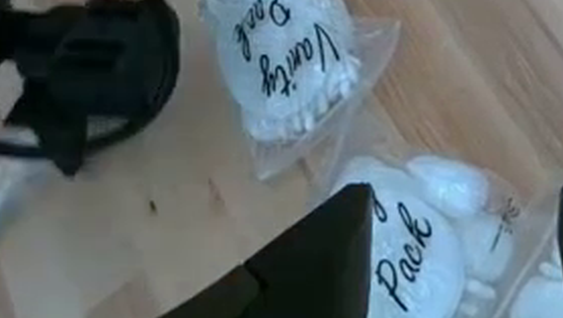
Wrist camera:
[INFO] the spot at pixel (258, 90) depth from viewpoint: 289 mm
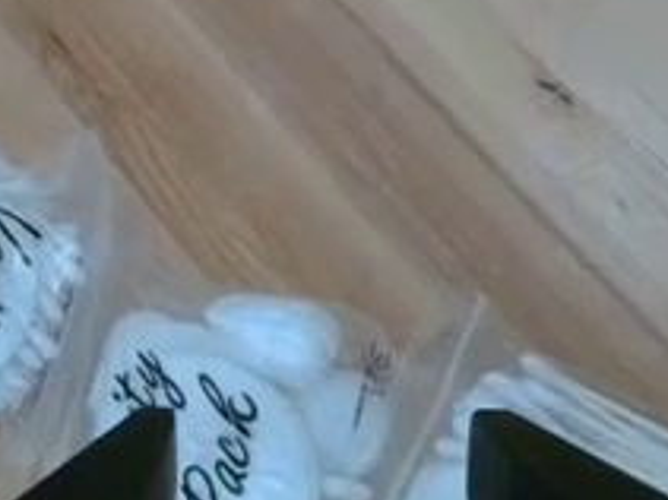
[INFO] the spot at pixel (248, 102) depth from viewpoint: 290 mm
